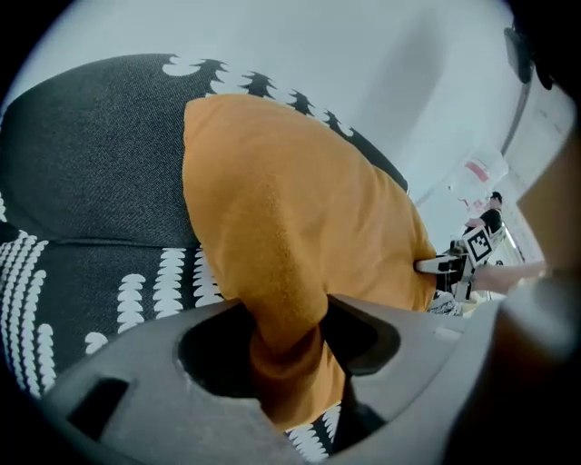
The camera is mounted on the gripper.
1. How far is the spot at <175, 160> from me, looking through this camera? Round it. Answer in a sentence.
It's roughly 0.13 m from the lens.
2. how much further is the spot at <366, 144> than the spot at <171, 178> from the cam
Round it. Answer in a sentence.
The spot at <366, 144> is farther by 0.12 m.
3. The spot at <397, 125> is how far from the camera? Round it. Tell me briefly.
Roughly 0.27 m from the viewpoint.
4. Need depth of the spot at <189, 284> from the camera. Round it. Answer in a sentence.
It's about 0.19 m away.
5. the depth at the spot at <184, 242>? Round it. Tell me briefly.
Roughly 0.23 m.
